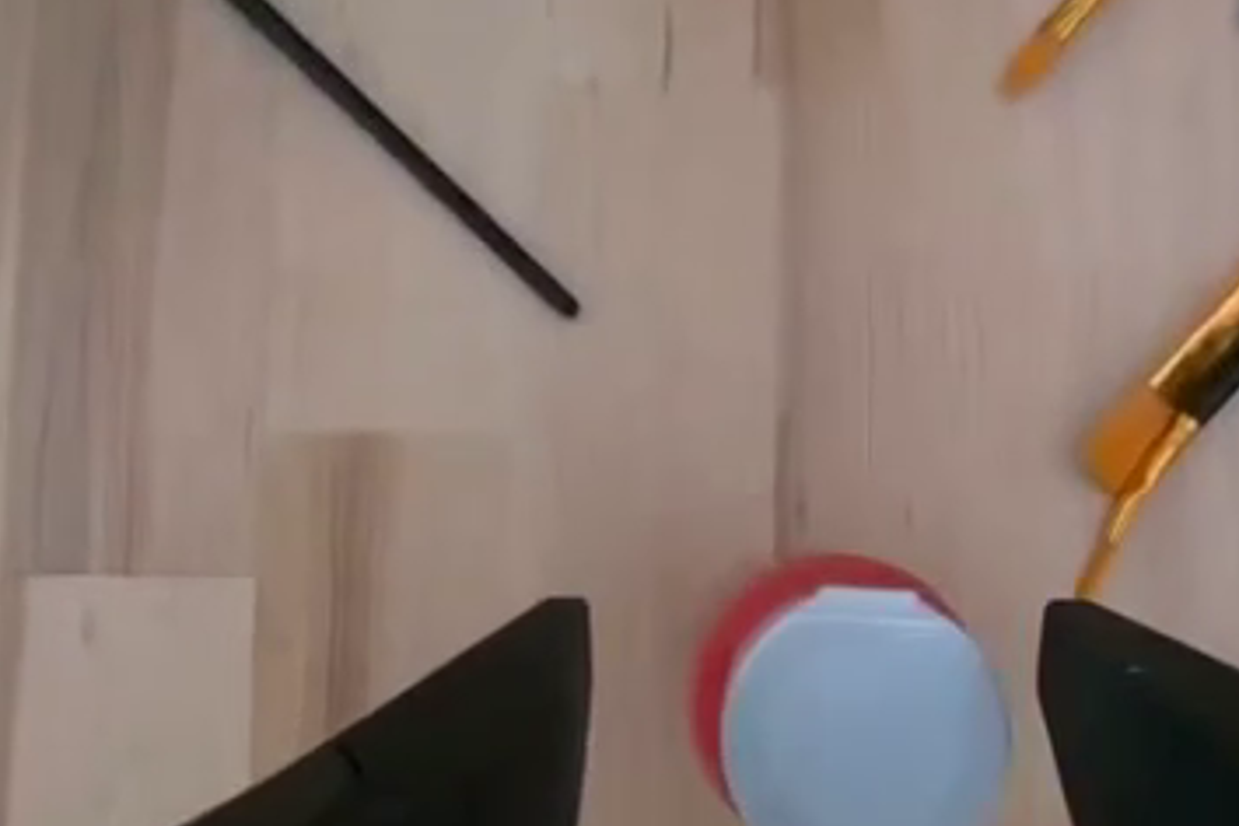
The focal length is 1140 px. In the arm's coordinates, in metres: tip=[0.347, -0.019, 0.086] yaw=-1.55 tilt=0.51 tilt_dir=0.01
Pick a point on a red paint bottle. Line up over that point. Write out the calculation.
Red paint bottle: at (841, 719)
Where the gripper would land: (824, 659)
Offset right in the picture ≈ 0.001 m
Offset up in the picture ≈ -0.005 m
Picture right, in the arm's axes = (cos(yaw), sin(yaw)) = (cos(-1.55), sin(-1.55)) = (0.021, -1.000)
Picture up, in the arm's axes = (-sin(yaw), cos(yaw)) = (1.000, 0.021)
Move = offset right · picture right + offset up · picture up = 0.001 · (0.021, -1.000) + (-0.005) · (1.000, 0.021) = (-0.005, -0.001) m
New position = tip + move = (0.347, -0.019) + (-0.005, -0.001) = (0.342, -0.020) m
Length of the move = √((-0.005)² + (-0.001)²) = 0.005 m
Already lined up (within 0.02 m)? 0.005 < 0.02, so yes
